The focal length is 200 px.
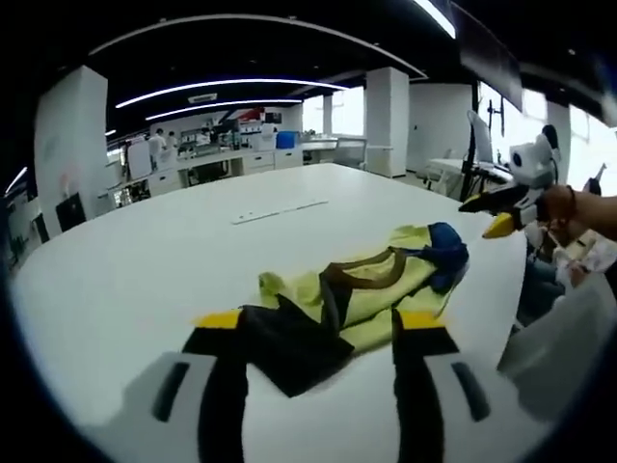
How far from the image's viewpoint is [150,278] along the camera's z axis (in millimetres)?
285

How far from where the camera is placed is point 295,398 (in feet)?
0.472

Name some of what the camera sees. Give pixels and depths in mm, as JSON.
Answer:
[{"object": "thin pale strip", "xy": [280, 209], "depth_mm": 572}, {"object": "white worktop", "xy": [145, 260], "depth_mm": 330}, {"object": "black sleeve", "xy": [284, 342], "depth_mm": 171}, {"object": "crumpled garment", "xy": [362, 289], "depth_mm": 262}]

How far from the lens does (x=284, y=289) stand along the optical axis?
266 millimetres

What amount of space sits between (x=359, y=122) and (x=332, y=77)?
1640 mm

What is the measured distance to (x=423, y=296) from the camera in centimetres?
26.0

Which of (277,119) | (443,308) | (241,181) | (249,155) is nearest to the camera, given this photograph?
(443,308)

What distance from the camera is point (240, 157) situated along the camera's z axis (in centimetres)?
224.5

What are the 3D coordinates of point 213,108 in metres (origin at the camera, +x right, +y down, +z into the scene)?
(-3.619, -4.136, 5.501)

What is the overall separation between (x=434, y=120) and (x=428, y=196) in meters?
4.813

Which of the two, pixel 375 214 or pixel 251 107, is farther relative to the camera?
pixel 251 107

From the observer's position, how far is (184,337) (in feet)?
0.636

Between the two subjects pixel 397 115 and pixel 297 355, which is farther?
pixel 397 115

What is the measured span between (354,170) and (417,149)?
4.605 meters

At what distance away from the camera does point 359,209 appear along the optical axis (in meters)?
0.569

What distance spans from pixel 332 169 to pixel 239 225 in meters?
0.767

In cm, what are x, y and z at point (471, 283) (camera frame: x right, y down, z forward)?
(27.0, 9.7, 27.0)

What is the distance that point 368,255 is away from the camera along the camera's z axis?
0.363 meters
